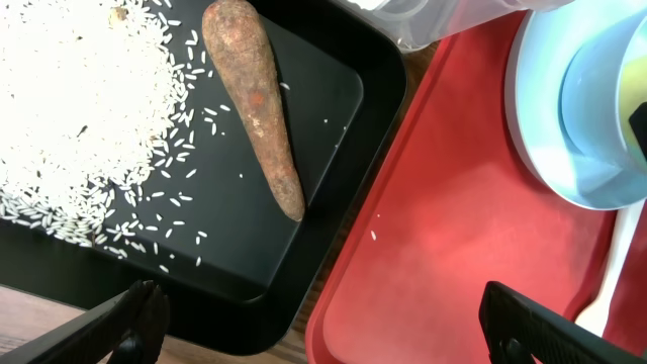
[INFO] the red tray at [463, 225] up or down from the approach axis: Down.
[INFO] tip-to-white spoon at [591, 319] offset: Right by 0.226 meters, then down by 0.151 meters, then forward by 0.125 meters.
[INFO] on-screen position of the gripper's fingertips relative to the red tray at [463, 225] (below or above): Below.
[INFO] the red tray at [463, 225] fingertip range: 0.180 meters.
